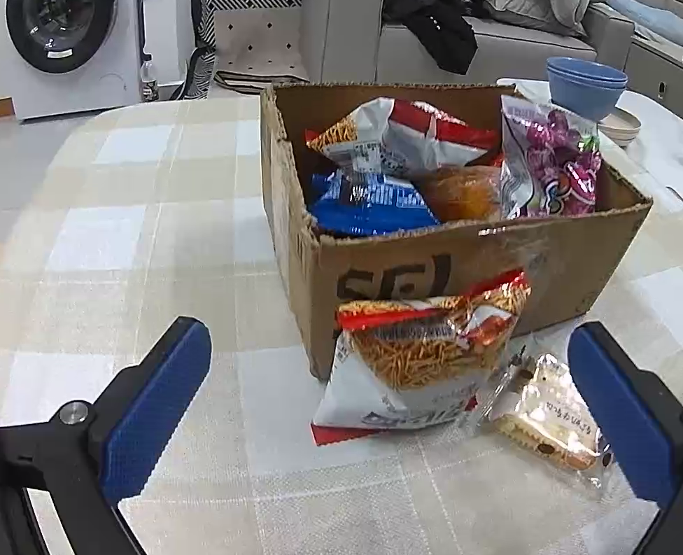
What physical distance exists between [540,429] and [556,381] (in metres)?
0.037

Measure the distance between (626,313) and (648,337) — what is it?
29 mm

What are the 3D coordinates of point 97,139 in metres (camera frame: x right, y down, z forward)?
(-0.372, -0.187, 0.547)

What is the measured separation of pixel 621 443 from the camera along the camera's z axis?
7.4cm

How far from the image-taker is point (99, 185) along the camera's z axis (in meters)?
0.469

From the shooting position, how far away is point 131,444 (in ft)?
0.246

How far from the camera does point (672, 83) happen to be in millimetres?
1332

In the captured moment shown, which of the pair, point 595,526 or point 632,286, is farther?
point 632,286

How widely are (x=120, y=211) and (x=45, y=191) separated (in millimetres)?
139

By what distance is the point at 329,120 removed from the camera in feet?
1.137

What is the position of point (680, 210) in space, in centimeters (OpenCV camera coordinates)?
(42.2, -6.6, 41.2)

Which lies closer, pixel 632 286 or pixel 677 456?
pixel 677 456

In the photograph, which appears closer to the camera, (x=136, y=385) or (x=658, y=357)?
(x=136, y=385)

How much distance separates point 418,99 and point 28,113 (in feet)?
7.255

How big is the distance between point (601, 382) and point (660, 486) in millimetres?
35

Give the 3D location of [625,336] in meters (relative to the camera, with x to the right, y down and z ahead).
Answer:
(0.210, 0.053, 0.273)

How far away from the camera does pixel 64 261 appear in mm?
376

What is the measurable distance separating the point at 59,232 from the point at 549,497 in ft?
1.643

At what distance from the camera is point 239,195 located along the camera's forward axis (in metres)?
0.470

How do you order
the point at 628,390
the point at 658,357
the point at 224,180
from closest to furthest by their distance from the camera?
the point at 628,390
the point at 658,357
the point at 224,180

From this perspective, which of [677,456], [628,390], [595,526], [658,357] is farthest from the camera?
[658,357]

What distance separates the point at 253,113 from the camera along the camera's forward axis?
0.620m

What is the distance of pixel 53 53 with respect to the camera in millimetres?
1467
